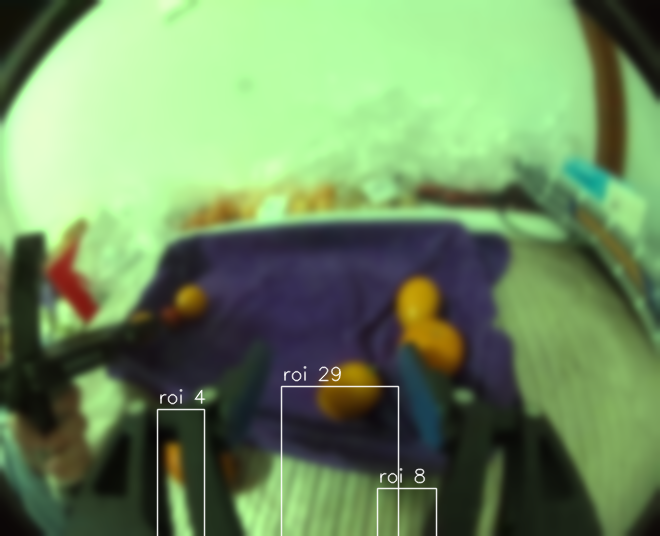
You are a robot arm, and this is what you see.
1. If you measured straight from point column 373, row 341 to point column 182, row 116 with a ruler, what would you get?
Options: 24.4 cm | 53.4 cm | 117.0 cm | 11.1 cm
53.4 cm
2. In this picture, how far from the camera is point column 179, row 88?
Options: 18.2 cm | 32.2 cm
32.2 cm
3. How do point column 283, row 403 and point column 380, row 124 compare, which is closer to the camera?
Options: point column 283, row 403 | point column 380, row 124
point column 283, row 403
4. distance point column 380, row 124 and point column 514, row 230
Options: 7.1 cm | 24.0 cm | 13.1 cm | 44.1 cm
24.0 cm
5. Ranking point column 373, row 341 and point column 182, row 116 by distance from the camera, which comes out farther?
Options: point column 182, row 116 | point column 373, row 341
point column 182, row 116
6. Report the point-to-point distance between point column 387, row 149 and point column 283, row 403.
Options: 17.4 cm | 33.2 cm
33.2 cm
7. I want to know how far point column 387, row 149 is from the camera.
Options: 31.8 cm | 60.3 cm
31.8 cm
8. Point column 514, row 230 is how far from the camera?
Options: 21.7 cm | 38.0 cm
21.7 cm
